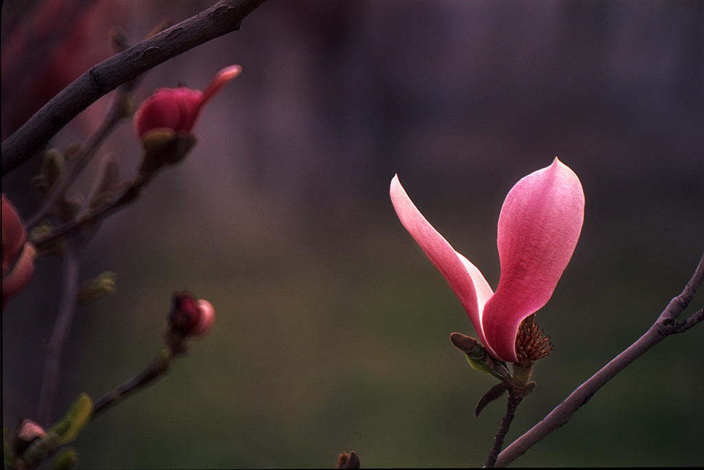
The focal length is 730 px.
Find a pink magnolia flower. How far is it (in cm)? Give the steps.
Position in the image: (520, 253)
Edge pixels: (463, 305), (577, 177)
Size in the image = sqrt((577 - 463)**2 + (305 - 177)**2) = 171 px
Real size ~ 6.0 cm
Distance = focal length * real size / size in the image = 730 * 6.0 / 171 = 25.6 cm
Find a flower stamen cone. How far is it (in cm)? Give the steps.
Position in the image: (531, 341)
Edge pixels: (526, 318), (536, 360)
Size in the image = sqrt((536 - 526)**2 + (360 - 318)**2) = 43 px
Real size ~ 1.6 cm
Distance = focal length * real size / size in the image = 730 * 1.6 / 43 = 27.2 cm
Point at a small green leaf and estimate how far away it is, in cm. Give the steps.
Position in the image: (74, 419)
Edge pixels: (59, 442), (89, 397)
Size in the image = sqrt((89 - 59)**2 + (442 - 397)**2) = 54 px
Real size ~ 2.4 cm
Distance = focal length * real size / size in the image = 730 * 2.4 / 54 = 32.4 cm
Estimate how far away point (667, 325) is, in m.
0.259
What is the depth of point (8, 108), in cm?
46.9
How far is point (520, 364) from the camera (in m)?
0.274
